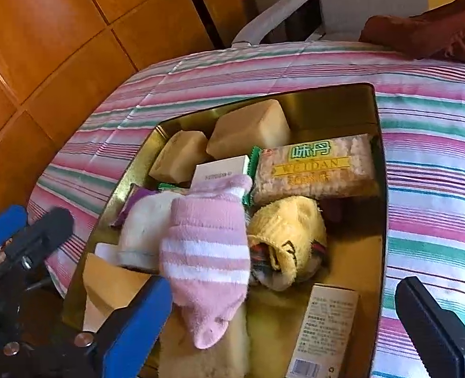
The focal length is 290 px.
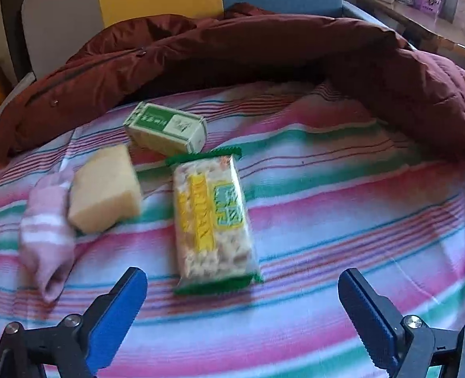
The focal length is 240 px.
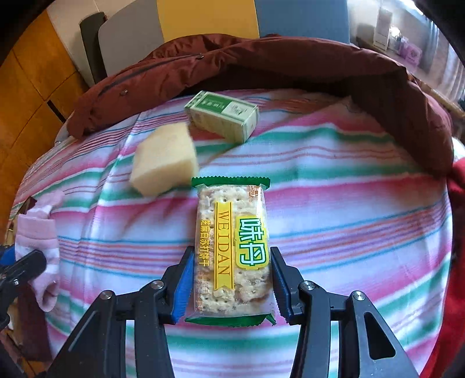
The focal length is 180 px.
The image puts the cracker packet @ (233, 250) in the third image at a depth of 4 inches.
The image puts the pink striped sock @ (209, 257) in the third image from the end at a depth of 6 inches.
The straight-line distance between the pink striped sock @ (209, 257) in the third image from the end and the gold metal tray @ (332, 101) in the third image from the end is 8 inches.
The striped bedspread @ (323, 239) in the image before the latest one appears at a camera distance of 6 inches.
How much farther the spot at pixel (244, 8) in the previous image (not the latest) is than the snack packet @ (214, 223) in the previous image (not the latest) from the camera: 14 inches.
